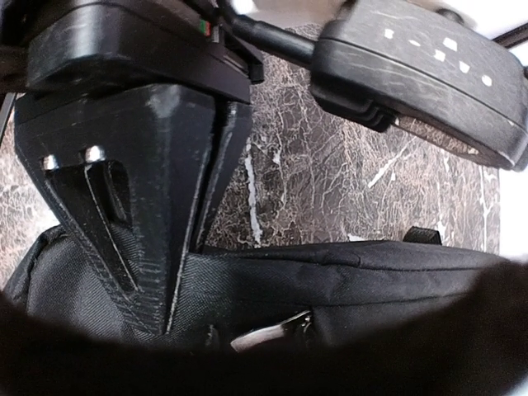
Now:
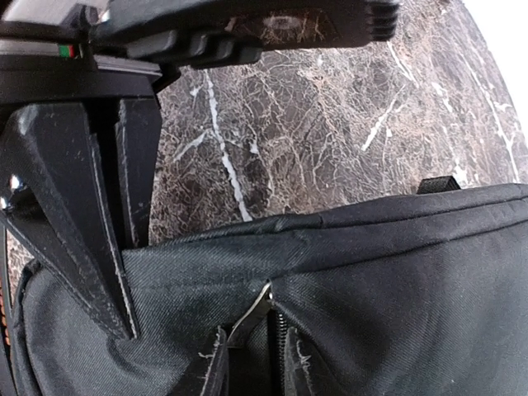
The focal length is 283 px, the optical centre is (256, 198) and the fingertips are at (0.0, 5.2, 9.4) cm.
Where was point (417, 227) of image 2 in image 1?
[424, 280]
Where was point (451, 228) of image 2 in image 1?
[446, 286]
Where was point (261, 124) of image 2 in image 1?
[289, 136]
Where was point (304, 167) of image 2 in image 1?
[316, 189]
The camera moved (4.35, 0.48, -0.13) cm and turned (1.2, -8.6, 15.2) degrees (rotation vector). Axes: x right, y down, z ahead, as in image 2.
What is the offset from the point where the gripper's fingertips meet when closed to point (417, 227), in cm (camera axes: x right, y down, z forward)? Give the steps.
Match in image 1: (424, 280)
Lens distortion: too large to triangulate
Depth ~ 10.3 cm
Right of the camera ~ 6.6 cm
Down from the camera ~ 1.2 cm
From the fingertips = (right, down, depth) - fingertips = (6.6, 1.2, 10.3) - (0.0, 5.2, 9.4) = (6.6, -4.0, 0.9) cm
Between the fingers? no
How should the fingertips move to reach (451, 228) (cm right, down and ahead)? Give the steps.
Match in image 1: (446, 286)
Lens distortion: too large to triangulate
Depth ~ 10.6 cm
Right of the camera ~ 8.8 cm
Down from the camera ~ 1.3 cm
From the fingertips = (right, down, depth) - fingertips = (8.8, 1.3, 10.6) - (0.0, 5.2, 9.4) = (8.8, -3.9, 1.2) cm
Between the fingers? no
